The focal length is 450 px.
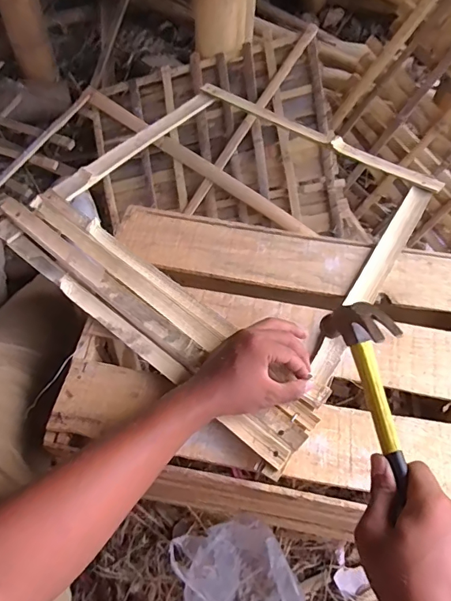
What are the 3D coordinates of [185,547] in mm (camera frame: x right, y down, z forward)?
(-63, 386, 690)

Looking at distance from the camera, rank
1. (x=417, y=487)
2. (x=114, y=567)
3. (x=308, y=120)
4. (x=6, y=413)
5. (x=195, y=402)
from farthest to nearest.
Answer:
(x=308, y=120) > (x=114, y=567) > (x=6, y=413) > (x=195, y=402) > (x=417, y=487)

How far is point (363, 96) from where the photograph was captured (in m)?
1.066

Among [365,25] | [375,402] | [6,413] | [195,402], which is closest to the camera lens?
[375,402]

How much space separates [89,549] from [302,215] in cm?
75.6

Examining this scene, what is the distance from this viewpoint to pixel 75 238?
0.633 meters

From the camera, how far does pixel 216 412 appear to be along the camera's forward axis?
18.19 inches

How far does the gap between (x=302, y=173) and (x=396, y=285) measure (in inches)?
16.92

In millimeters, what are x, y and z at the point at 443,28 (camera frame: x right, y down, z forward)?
(443, -552, 943)

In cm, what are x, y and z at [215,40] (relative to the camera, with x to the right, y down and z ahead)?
(-2.1, -55.8, 98.7)

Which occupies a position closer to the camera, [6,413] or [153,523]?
[6,413]

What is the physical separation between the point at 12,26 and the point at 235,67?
0.607 metres

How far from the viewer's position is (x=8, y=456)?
1.600ft

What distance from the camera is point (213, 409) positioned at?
460mm

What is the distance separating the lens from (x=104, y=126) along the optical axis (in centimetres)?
104.2

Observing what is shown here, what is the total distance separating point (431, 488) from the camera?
33.1 cm

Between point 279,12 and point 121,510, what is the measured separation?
5.154 feet

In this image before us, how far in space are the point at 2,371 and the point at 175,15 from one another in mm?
1382

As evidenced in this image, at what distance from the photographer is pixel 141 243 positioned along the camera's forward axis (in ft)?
2.118

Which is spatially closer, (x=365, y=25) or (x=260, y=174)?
(x=260, y=174)

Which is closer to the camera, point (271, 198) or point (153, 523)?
point (153, 523)

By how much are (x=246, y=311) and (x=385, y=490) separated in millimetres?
293

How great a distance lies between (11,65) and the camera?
52.02 inches
